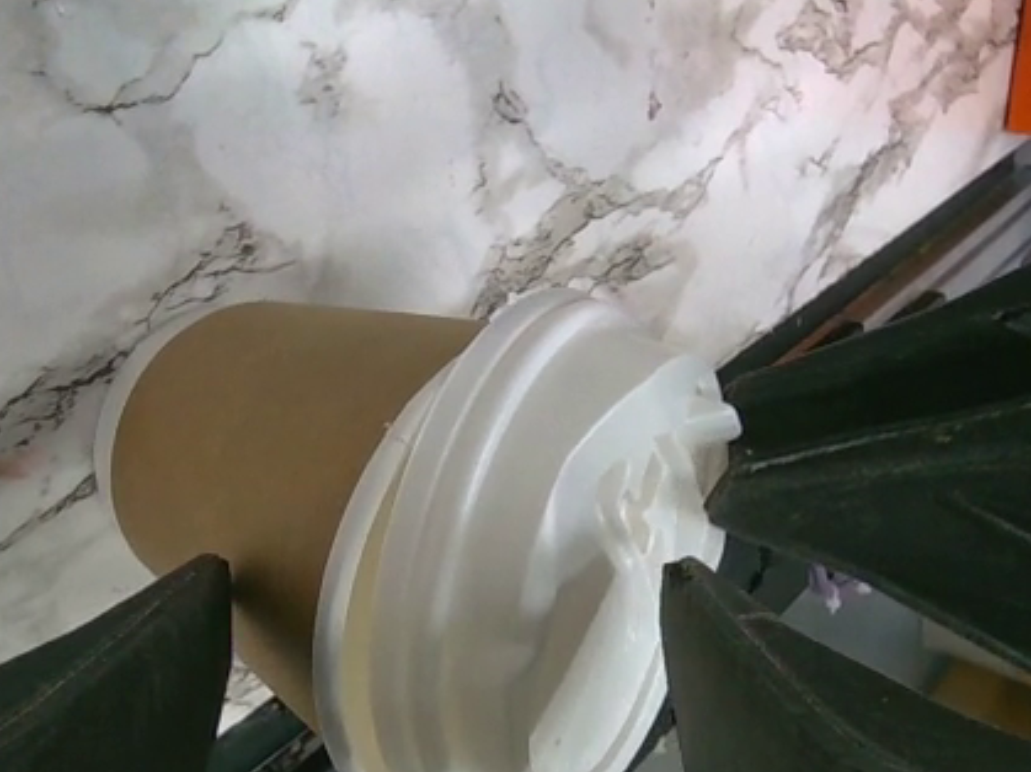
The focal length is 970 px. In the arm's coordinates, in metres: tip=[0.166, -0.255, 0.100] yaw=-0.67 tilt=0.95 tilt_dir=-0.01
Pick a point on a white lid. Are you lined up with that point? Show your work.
White lid: pixel (525, 500)
Spot straight below the gripper: (445, 578)
Error right in the picture: about 0.003 m
Error up in the picture: about 0.015 m
Picture right, in the arm's axes = (cos(yaw), sin(yaw)) = (cos(-0.67), sin(-0.67)) = (0.784, -0.621)
Picture up, in the arm's axes = (-sin(yaw), cos(yaw)) = (0.621, 0.784)
Move = error right * picture right + error up * picture up = 0.003 * (0.784, -0.621) + 0.015 * (0.621, 0.784) = (0.012, 0.010) m
New position = tip + move = (0.166, -0.255) + (0.012, 0.010) = (0.178, -0.245) m
Distance to move = sqrt(0.012^2 + 0.010^2) = 0.016 m
Lined up (within 0.02 m)? 0.016 < 0.02, so yes
